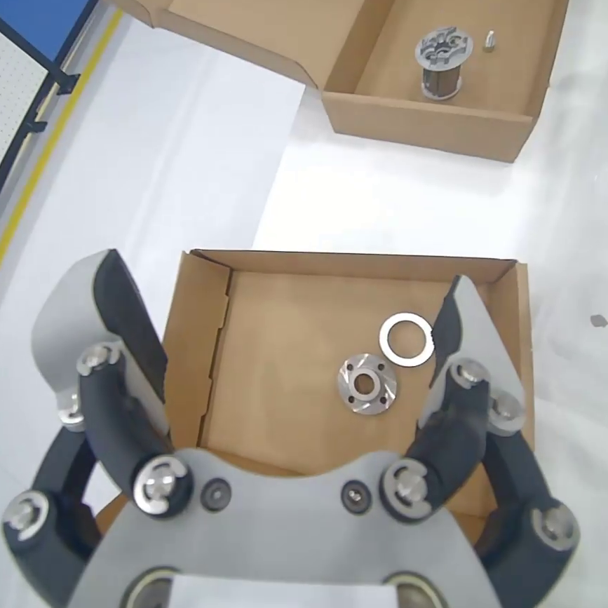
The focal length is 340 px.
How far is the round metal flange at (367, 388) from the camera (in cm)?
31.2
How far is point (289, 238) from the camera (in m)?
0.395
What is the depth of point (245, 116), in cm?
115.7
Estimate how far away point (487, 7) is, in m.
0.388
